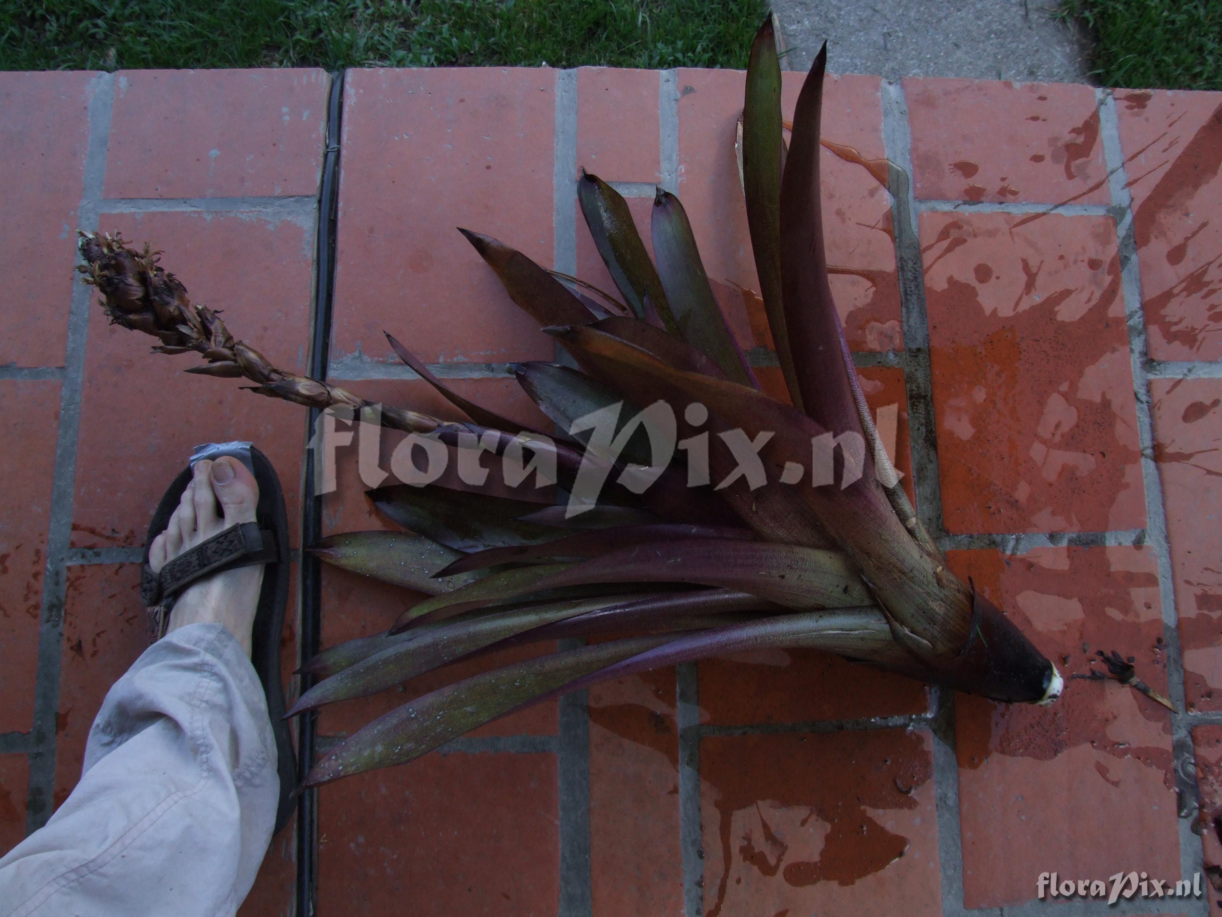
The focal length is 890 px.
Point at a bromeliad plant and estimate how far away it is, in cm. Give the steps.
Position in the image: (661, 528)
Edges: (111, 316), (903, 491)
Span in pixels = √((903 − 111)² + (491 − 316)²) = 811 px
Actual span ≈ 56.0 cm
Depth = focal length × actual span ÷ span in pixels = 890 × 56.0 ÷ 811 = 61.5 cm
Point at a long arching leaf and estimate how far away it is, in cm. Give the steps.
Position in the image: (673, 568)
Edges: (395, 623), (853, 568)
Span in pixels = √((853 − 395)² + (623 − 568)²) = 461 px
Actual span ≈ 30.4 cm
Depth = focal length × actual span ÷ span in pixels = 890 × 30.4 ÷ 461 = 58.7 cm
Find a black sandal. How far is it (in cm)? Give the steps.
Position in the image: (232, 556)
Edges: (203, 446), (287, 821)
Span in pixels = √((287 − 203)² + (821 − 446)²) = 384 px
Actual span ≈ 31.2 cm
Depth = focal length × actual span ÷ span in pixels = 890 × 31.2 ÷ 384 = 72.3 cm
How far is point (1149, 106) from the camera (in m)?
0.810
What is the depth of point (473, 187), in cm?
78.1
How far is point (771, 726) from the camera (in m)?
0.735
